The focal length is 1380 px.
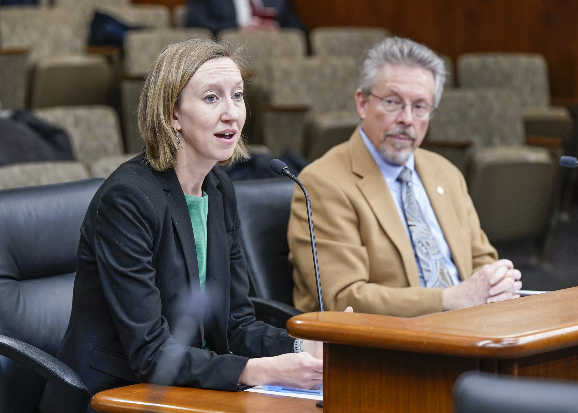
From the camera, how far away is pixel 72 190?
3.07 metres

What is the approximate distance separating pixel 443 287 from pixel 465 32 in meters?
6.59

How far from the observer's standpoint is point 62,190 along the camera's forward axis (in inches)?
120

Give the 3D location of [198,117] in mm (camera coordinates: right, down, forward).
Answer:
(-158, -155, 2412)

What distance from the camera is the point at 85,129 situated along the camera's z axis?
635 centimetres

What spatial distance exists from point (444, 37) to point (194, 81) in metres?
7.88

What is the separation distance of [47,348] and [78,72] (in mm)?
5028

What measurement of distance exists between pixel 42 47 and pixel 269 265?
4.98 metres

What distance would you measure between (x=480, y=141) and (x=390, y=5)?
273 centimetres

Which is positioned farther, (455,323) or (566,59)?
(566,59)

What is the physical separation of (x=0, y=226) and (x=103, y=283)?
669 millimetres

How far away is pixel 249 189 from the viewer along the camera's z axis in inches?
148

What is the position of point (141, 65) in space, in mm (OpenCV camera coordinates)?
(-844, -808, 7945)

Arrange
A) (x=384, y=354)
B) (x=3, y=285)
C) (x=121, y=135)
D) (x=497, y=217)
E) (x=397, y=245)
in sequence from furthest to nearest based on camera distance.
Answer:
(x=121, y=135), (x=497, y=217), (x=397, y=245), (x=3, y=285), (x=384, y=354)

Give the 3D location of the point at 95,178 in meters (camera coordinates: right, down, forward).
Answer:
(-0.45, -0.06, 3.21)

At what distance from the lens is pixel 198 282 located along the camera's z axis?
2.43 m

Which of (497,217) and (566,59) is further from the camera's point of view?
(566,59)

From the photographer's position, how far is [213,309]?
8.31 feet

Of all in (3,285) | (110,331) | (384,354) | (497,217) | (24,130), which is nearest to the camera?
(384,354)

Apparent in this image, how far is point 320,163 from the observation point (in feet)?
11.7

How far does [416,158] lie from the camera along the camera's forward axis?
3809mm

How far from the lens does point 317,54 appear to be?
9.60 m

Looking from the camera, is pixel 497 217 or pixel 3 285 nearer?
pixel 3 285
